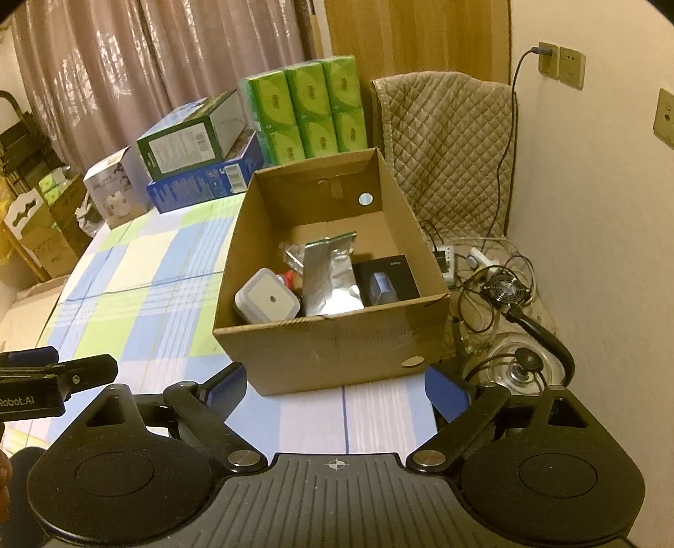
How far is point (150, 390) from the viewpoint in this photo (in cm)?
38.3

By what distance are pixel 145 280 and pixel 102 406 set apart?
0.59 m

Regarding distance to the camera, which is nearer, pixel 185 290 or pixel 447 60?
pixel 185 290

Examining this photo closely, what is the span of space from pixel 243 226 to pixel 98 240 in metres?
0.64

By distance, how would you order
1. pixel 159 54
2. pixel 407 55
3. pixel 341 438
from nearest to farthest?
1. pixel 341 438
2. pixel 407 55
3. pixel 159 54

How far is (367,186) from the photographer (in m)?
0.53

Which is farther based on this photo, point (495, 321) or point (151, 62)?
point (151, 62)

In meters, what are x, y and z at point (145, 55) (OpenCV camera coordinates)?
(-0.979, -1.218, 1.044)

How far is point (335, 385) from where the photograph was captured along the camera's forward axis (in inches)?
13.74

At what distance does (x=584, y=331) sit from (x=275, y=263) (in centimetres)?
72.4

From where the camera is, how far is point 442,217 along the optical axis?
0.91m

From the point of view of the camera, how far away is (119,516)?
0.03 meters

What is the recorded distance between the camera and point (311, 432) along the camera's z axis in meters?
0.32

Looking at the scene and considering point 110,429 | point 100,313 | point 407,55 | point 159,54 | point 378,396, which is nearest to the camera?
point 110,429

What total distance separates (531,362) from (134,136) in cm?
207.1

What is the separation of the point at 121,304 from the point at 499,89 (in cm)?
105.4

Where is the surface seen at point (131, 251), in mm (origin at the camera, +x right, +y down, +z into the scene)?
(-492, -100, 640)

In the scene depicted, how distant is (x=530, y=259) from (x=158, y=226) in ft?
3.43

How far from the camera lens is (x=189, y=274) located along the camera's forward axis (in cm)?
54.5

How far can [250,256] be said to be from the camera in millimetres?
416

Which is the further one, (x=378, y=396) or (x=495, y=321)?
(x=495, y=321)

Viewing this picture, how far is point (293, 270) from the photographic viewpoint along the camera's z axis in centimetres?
48.0

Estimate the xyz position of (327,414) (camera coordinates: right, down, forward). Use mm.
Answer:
(-9, 136, 335)
